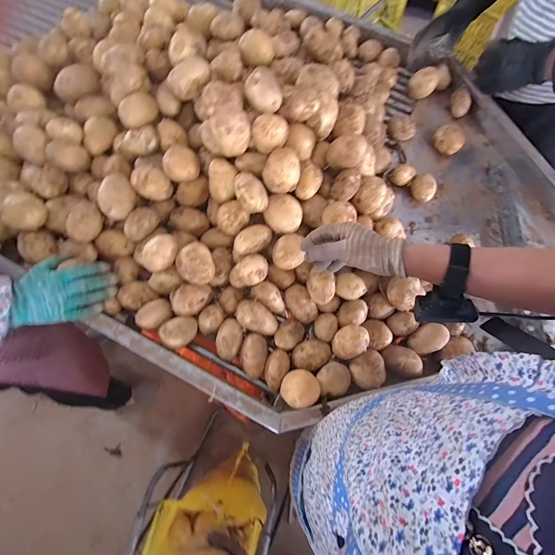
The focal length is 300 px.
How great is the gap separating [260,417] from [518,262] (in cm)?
41.4

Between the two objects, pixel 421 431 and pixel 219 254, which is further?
pixel 219 254

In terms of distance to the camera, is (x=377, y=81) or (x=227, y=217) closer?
(x=227, y=217)

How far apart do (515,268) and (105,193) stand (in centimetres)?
64.1

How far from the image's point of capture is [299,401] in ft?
1.576

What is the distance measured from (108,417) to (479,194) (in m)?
1.645

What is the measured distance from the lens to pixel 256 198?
0.516m

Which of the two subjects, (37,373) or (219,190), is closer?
(219,190)

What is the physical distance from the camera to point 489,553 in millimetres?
170

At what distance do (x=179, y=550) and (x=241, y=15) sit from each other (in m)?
1.378

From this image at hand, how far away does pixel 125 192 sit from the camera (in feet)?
1.885

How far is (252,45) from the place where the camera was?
23.90 inches

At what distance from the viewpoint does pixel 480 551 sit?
0.569ft

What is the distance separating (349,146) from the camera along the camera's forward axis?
1.729ft

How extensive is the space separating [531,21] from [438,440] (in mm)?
868

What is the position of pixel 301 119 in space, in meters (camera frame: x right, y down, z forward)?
(0.044, -0.294, 0.556)

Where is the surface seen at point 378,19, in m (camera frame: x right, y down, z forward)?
(0.345, -0.879, 1.011)

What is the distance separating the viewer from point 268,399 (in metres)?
0.561

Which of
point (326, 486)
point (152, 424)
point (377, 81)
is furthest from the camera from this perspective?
point (152, 424)

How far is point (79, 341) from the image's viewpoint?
37.58 inches

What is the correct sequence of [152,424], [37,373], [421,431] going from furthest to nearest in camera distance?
[152,424] > [37,373] > [421,431]

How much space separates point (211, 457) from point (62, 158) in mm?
1225

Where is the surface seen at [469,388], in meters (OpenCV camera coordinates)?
(0.176, 0.102, 0.274)
